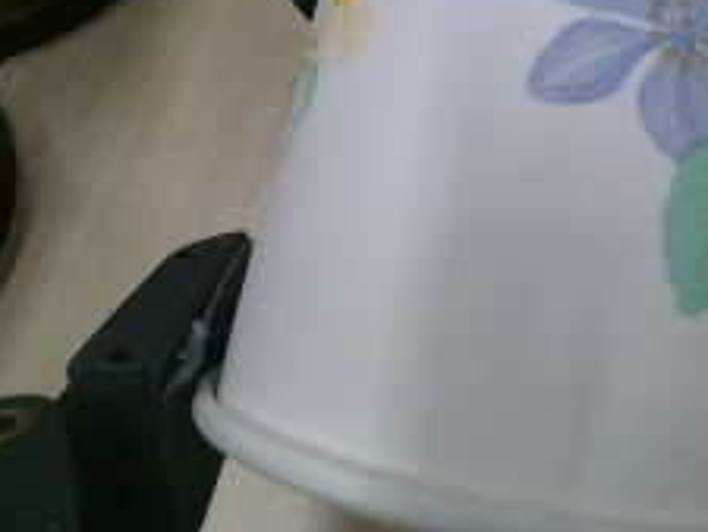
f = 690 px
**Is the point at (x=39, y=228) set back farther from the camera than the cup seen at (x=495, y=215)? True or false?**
true

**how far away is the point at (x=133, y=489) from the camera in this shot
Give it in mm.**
approx. 64mm

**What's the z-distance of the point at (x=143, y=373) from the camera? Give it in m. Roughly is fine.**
approx. 0.06m

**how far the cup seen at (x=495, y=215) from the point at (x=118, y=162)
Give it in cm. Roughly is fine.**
approx. 13cm

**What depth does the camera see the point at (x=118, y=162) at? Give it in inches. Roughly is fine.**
approx. 6in

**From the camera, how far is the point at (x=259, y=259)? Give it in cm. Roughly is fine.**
approx. 6cm

